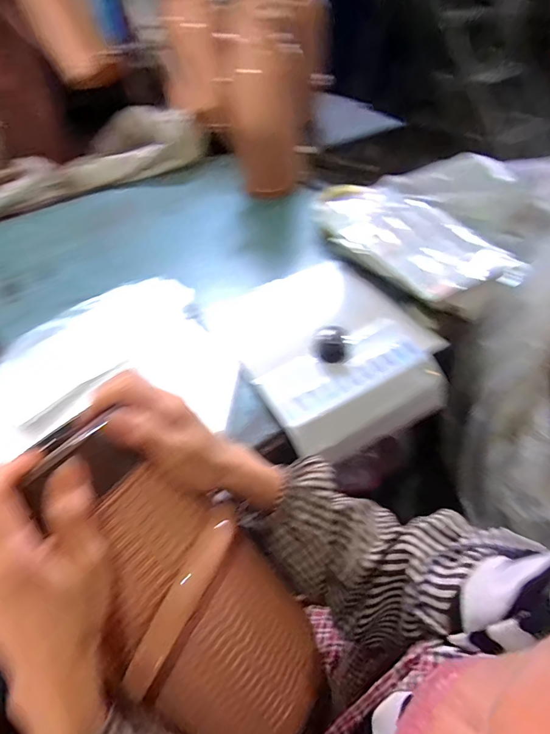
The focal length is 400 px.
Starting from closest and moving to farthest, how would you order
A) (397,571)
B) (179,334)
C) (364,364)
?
(397,571), (364,364), (179,334)

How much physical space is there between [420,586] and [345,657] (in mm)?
197

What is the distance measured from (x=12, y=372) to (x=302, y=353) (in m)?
0.446

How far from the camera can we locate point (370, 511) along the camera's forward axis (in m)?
0.409

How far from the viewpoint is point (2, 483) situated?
22.8cm

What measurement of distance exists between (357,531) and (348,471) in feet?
2.267

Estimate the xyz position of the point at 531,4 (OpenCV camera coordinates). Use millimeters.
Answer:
(740, -1045, 1141)

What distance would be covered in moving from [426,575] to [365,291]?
0.476 m

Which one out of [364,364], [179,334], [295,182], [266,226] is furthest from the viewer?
[295,182]

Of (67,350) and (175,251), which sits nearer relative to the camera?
(67,350)

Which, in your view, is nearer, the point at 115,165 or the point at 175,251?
the point at 175,251

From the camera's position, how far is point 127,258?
89.4cm

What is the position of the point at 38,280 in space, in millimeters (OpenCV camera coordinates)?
(-502, -184, 838)

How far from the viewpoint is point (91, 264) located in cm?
87.8

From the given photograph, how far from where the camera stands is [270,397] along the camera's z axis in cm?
56.3

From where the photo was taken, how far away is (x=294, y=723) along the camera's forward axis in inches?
13.02

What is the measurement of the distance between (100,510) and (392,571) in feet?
0.815

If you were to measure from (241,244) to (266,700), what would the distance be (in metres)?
0.801

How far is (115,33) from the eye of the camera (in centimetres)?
127.1

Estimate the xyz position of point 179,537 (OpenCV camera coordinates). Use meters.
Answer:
(-0.072, 0.129, 0.300)

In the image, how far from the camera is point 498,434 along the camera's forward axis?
0.568m

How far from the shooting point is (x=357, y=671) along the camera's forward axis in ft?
1.409

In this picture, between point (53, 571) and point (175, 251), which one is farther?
point (175, 251)
